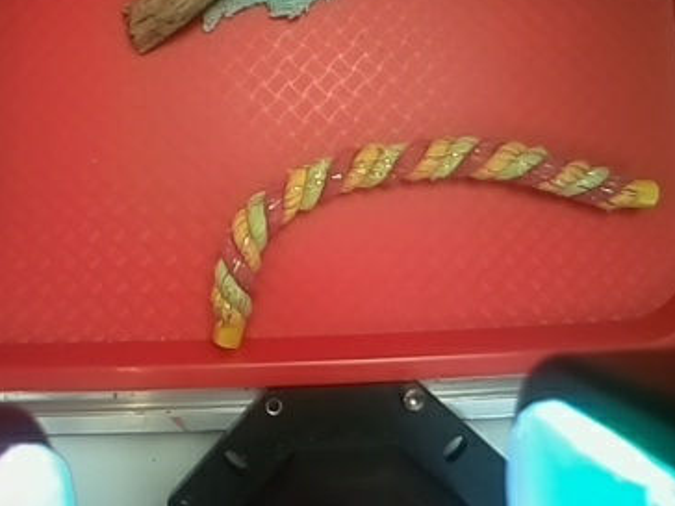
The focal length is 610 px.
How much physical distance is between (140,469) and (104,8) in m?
0.205

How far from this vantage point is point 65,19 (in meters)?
0.258

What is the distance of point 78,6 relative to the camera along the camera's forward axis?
0.848 ft

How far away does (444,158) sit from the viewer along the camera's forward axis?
0.263m

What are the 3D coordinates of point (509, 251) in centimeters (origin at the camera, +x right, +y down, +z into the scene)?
(7.7, -0.1, 27.9)

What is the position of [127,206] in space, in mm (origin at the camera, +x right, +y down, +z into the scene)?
(-92, -20, 262)

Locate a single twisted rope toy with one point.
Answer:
[375,164]

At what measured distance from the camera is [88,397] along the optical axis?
0.850ft

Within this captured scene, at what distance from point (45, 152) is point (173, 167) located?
0.057 m

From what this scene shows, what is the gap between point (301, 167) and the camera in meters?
0.267

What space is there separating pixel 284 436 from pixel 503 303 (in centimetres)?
11.2

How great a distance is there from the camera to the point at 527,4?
0.917ft

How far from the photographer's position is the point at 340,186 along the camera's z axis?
0.854 feet

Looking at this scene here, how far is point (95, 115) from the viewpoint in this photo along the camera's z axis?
10.23 inches

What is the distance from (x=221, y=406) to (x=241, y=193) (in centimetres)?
9.3

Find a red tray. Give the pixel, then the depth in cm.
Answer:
(288,358), 26.1 cm
